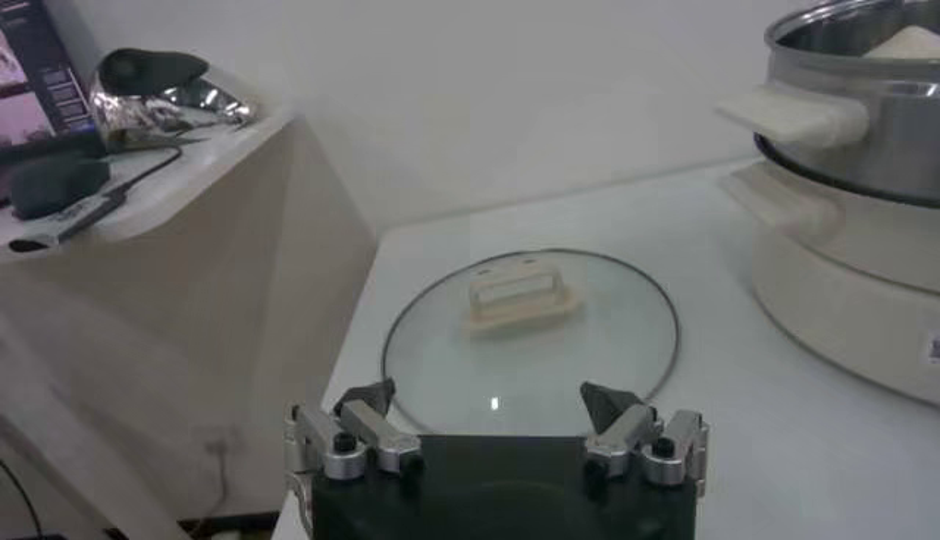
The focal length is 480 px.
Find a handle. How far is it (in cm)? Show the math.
Pixel: (798, 116)
Edges: (723, 101), (865, 131)
Span in pixels = √((865 - 723)² + (131 - 101)²) = 145 px
Real span ≈ 8.5 cm
Depth = focal length × real span / span in pixels = 480 × 8.5 / 145 = 28.1 cm
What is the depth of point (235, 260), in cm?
79.1
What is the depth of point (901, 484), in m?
0.28
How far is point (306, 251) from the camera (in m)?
0.78
